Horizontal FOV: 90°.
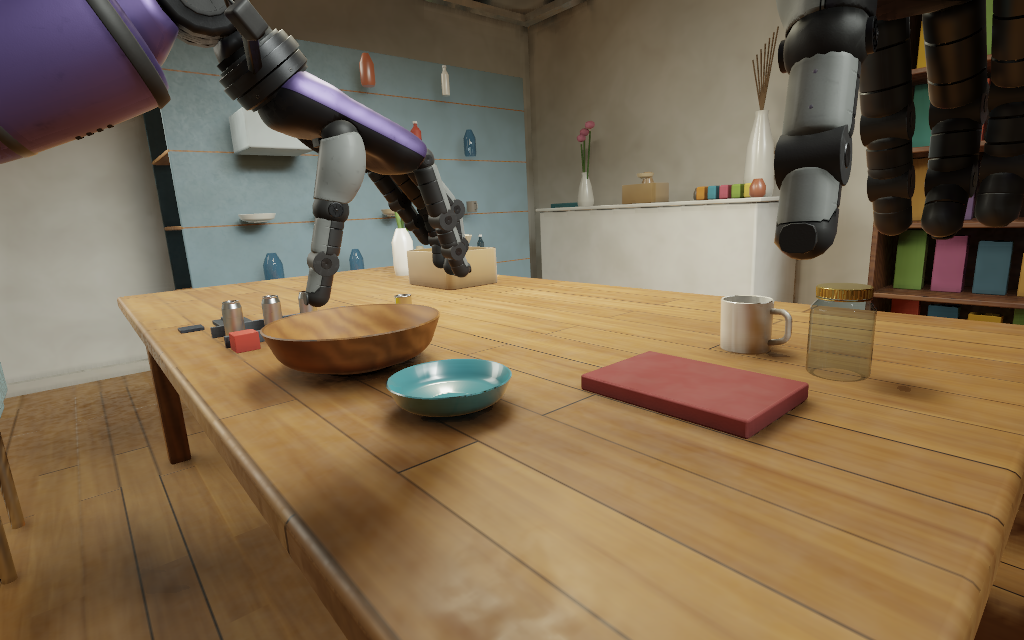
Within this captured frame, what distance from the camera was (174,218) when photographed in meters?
3.683

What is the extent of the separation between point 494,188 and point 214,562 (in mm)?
3666

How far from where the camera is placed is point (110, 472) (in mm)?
2202

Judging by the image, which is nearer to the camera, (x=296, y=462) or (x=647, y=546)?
(x=647, y=546)

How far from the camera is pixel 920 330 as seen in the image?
1036mm

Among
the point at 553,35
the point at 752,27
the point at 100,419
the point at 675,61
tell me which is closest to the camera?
the point at 100,419

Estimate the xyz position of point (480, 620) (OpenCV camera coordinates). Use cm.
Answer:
(-2.2, 20.7, 35.2)

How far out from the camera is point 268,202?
11.163 ft

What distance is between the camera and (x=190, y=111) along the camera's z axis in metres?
3.060

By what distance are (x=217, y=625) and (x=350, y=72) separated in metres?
3.468

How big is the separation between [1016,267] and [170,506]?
4.352 m

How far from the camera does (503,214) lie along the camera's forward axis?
185.30 inches

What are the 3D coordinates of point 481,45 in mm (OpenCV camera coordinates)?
(-319, -2869, 5351)

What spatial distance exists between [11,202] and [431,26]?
3612 mm

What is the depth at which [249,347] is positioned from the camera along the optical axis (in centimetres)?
113.0

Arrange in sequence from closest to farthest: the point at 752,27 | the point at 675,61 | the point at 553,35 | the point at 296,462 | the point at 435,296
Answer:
the point at 296,462, the point at 435,296, the point at 752,27, the point at 675,61, the point at 553,35

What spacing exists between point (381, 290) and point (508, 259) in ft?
9.537

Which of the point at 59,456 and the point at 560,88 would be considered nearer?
the point at 59,456

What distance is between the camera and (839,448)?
0.568m

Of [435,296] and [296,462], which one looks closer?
[296,462]

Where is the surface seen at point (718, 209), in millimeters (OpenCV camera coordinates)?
(1432, -766, 3549)

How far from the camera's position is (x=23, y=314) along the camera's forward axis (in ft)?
10.962

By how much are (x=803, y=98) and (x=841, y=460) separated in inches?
17.15
